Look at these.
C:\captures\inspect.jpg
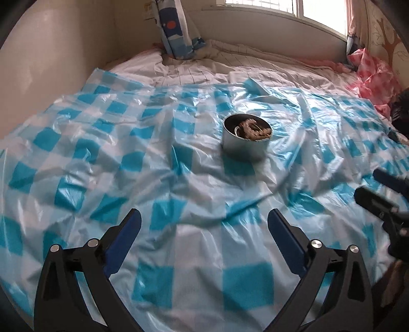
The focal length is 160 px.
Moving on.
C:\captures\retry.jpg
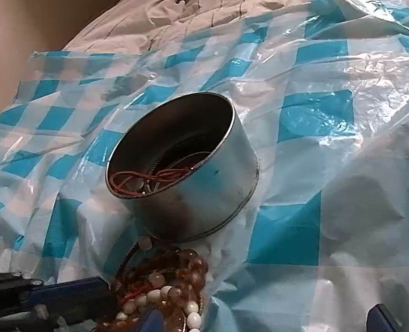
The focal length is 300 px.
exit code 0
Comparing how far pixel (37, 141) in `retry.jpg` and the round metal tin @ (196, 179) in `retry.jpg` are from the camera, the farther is pixel (37, 141) in `retry.jpg`.
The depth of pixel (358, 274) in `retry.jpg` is 4 inches.
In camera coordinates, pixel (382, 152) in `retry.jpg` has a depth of 5 inches.
